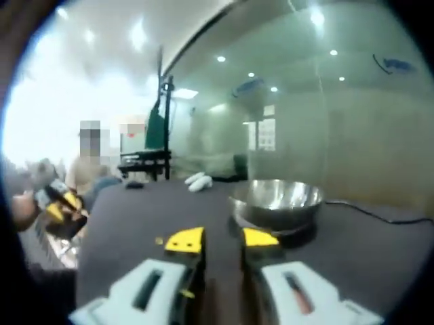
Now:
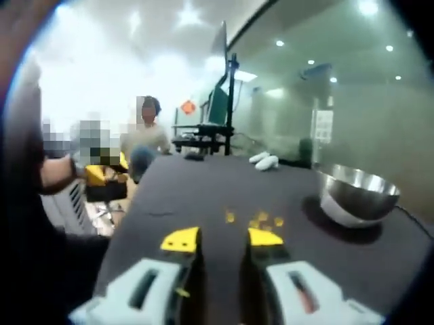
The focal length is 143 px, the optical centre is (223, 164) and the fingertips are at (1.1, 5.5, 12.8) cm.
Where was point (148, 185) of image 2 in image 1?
[100, 216]
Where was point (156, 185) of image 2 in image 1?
[106, 215]
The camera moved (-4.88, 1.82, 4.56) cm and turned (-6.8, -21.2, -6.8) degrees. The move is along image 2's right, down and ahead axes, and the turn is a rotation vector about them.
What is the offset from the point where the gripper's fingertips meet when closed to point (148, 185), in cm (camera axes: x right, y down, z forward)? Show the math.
In image 1: (100, 216)
Lens distortion: too large to triangulate
Estimated depth ≈ 31.1 cm
Right of the camera ≈ -18.2 cm
Down from the camera ≈ 5.3 cm
Offset = (right, down, depth) - fingertips = (-18.2, 5.3, 31.1) - (1.1, 5.5, 12.8) = (-19.3, -0.2, 18.3) cm
Between the fingers? no
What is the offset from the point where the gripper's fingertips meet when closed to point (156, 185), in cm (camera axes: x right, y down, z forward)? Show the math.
In image 1: (106, 215)
Lens distortion: too large to triangulate
Estimated depth ≈ 32.1 cm
Right of the camera ≈ -16.3 cm
Down from the camera ≈ 5.1 cm
Offset = (right, down, depth) - fingertips = (-16.3, 5.1, 32.1) - (1.1, 5.5, 12.8) = (-17.4, -0.4, 19.3) cm
Between the fingers? no
